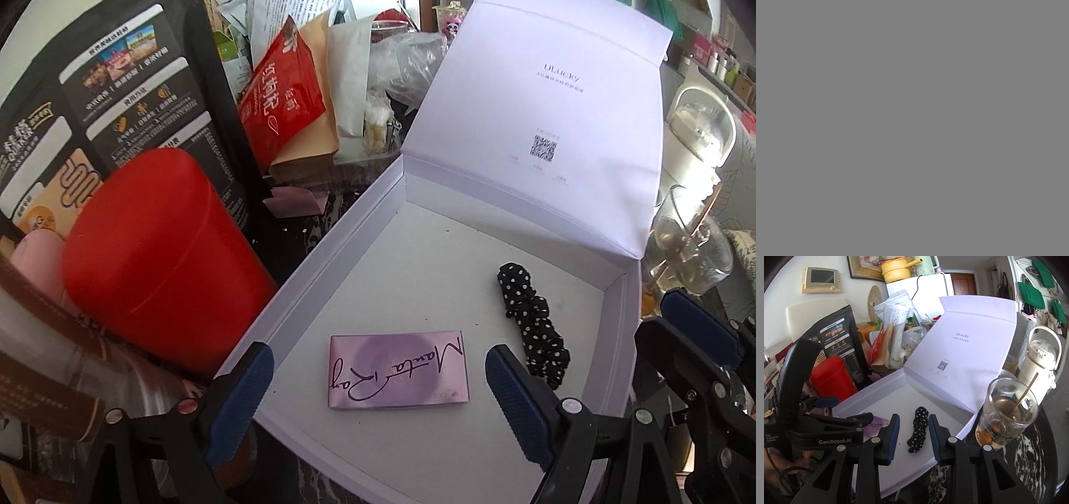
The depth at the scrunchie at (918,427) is 8.1 inches.
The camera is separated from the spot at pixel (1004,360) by 6.3 inches.
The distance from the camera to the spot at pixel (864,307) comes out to 23.1 inches.
